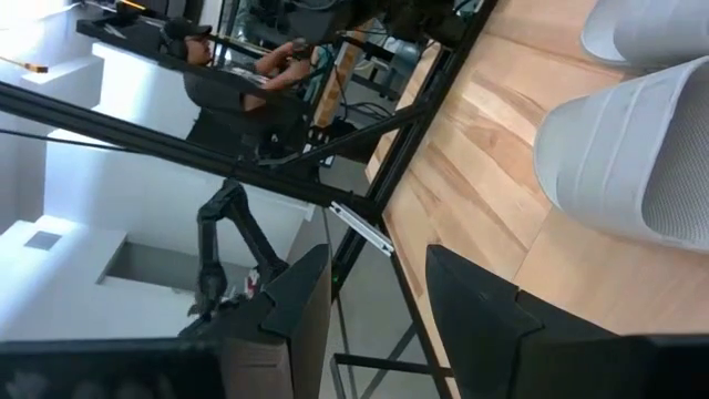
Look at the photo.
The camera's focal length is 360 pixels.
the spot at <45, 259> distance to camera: 3.6 meters
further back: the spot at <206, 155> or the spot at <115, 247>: the spot at <115, 247>
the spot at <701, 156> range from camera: 0.2 meters
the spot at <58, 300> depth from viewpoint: 3.4 meters
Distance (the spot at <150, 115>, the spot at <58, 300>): 2.2 meters
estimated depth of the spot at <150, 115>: 4.3 meters
